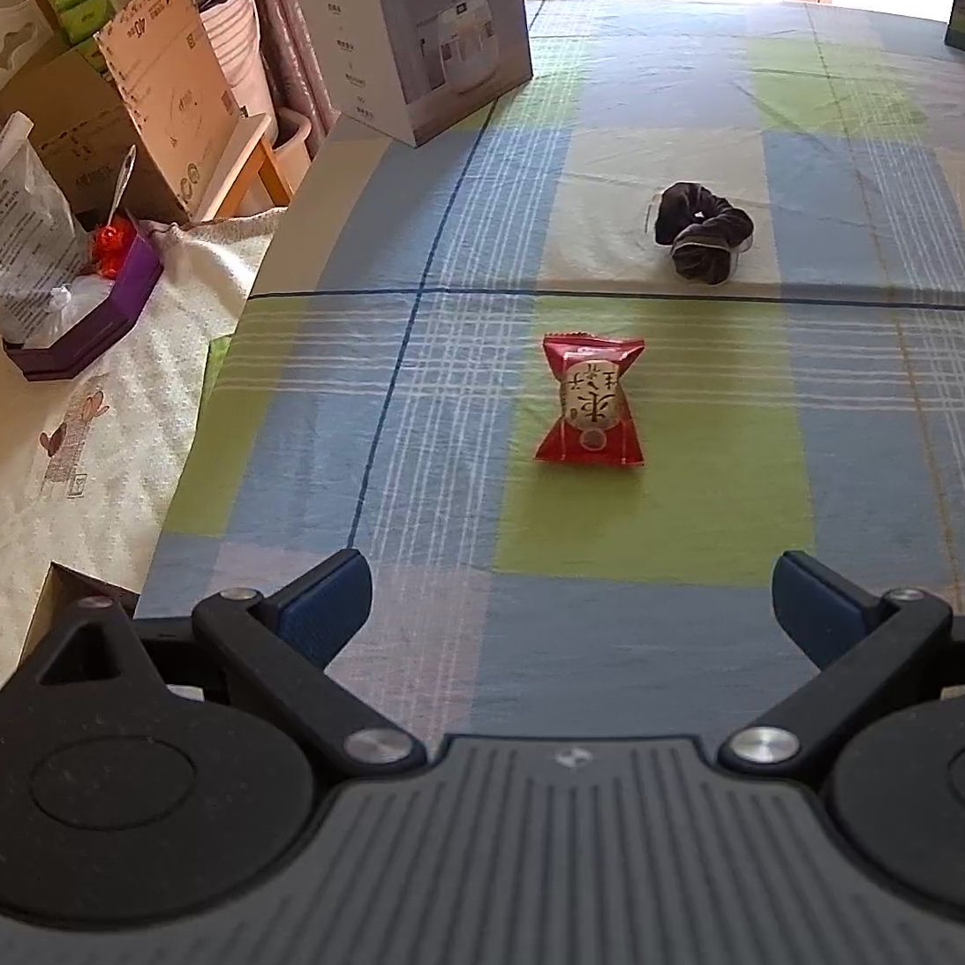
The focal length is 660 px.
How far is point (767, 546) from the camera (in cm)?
28.1
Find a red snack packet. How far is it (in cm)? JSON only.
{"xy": [591, 402], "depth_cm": 30.4}
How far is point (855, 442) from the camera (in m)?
0.31
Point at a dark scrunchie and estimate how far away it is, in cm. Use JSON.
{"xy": [701, 229], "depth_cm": 34.3}
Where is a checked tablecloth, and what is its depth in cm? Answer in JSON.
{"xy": [895, 455], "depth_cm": 30.0}
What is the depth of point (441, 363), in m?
0.36
